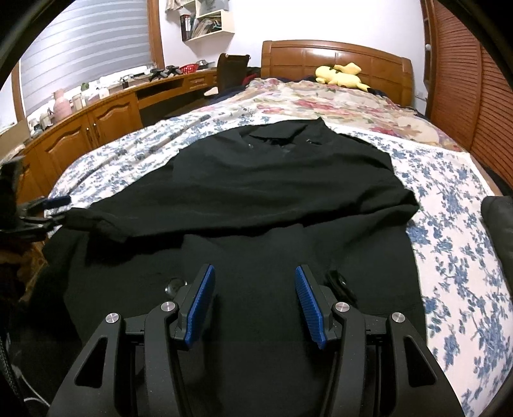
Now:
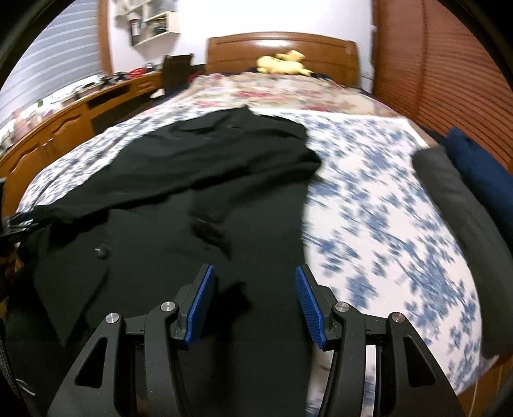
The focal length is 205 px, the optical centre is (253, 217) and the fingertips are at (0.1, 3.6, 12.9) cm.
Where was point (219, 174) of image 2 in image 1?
[327, 209]
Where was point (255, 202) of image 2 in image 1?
[370, 251]
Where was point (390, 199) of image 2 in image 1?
[466, 249]
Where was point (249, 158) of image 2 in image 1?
[358, 194]
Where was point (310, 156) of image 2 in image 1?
[410, 198]
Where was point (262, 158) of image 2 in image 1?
[368, 195]
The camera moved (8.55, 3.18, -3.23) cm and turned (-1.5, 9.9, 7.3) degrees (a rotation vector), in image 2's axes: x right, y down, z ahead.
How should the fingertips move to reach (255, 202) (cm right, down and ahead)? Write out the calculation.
In image 1: (370, 251)
Lens distortion: too large to triangulate
Estimated depth: about 23.2 cm
Right of the camera = (x - centre x) * depth / focal length = (255 - 253) * 23.2 / 205 = 0.2 cm
Down from the camera = (y - centre y) * depth / focal length = (202 - 217) * 23.2 / 205 = -1.7 cm
From the fingertips = (right, down, depth) - fingertips = (0.2, -1.7, 23.2) - (0.1, 3.6, 12.9) = (0.1, -5.3, 10.3) cm
Between the fingers? no
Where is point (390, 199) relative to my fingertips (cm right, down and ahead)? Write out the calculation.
In image 1: (466, 249)
Lens distortion: too large to triangulate
Estimated depth: about 25.2 cm
Right of the camera: about 20.3 cm
Down from the camera: about -2.7 cm
From the fingertips = (right, down, depth) - fingertips = (20.3, -2.7, 25.2) - (0.1, 3.6, 12.9) = (20.2, -6.3, 12.3) cm
Between the fingers? no
